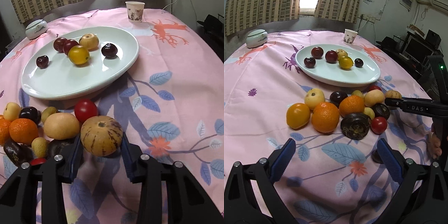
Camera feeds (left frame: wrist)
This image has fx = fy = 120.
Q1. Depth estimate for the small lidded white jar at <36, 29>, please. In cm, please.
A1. roughly 43.6 centimeters

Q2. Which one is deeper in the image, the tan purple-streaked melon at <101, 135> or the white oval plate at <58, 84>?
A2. the white oval plate

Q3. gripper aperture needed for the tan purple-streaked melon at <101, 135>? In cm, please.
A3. roughly 3.9 centimeters

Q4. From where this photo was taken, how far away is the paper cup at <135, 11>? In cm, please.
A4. roughly 29.7 centimeters

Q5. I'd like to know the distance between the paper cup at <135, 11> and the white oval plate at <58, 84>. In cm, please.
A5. roughly 36.9 centimeters

